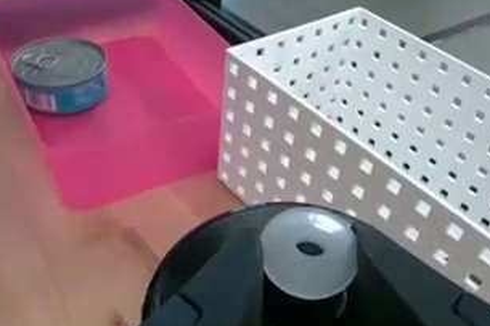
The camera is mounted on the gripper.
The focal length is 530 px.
**Tell me how wide the blue-labelled tin can is.**
Just about 7.8 cm.

**the depth at the blue-labelled tin can?**
I'd say 47.8 cm.

